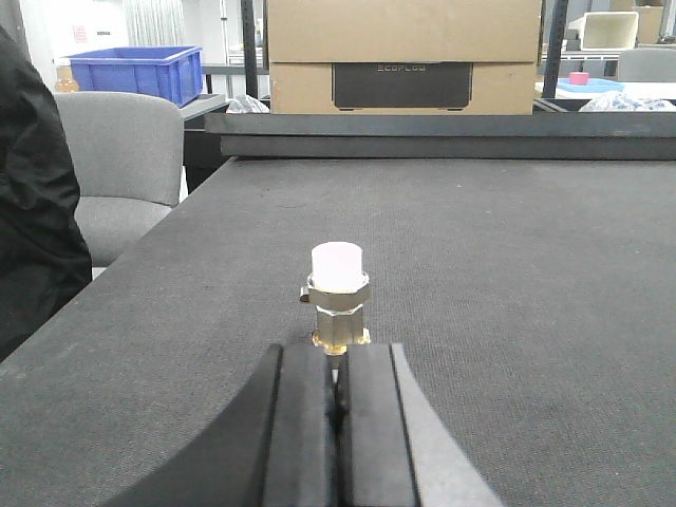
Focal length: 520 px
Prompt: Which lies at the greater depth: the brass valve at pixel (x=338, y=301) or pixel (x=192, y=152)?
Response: Pixel (x=192, y=152).

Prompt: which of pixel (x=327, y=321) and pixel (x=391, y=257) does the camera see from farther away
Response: Pixel (x=391, y=257).

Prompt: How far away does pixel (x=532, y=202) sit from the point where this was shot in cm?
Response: 70 cm.

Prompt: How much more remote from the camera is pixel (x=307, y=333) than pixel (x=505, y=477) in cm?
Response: 13 cm.

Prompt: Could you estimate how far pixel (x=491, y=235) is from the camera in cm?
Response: 59 cm.

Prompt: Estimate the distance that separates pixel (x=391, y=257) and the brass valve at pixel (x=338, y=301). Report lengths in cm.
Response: 22 cm.

